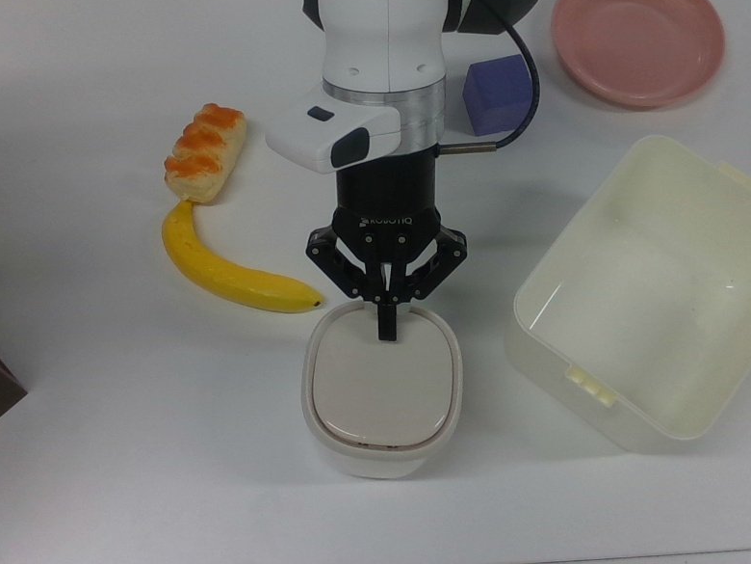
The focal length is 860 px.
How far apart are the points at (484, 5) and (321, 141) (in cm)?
17.7
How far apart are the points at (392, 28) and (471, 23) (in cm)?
12.5
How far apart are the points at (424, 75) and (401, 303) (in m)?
0.20
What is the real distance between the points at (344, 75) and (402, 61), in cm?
4.1
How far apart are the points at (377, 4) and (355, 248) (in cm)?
20.3
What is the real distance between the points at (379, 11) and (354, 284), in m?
0.23
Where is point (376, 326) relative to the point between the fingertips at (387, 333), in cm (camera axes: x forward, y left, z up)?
-1.1, 0.9, 0.7
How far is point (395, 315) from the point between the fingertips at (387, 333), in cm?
2.5
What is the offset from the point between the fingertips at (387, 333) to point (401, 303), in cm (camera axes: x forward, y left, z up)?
-3.0, -1.0, 2.8
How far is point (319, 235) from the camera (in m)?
0.68
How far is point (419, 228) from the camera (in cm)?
65.7
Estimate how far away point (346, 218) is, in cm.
65.8
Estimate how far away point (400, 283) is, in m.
0.68
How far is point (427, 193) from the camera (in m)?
0.63
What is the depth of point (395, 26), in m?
0.55
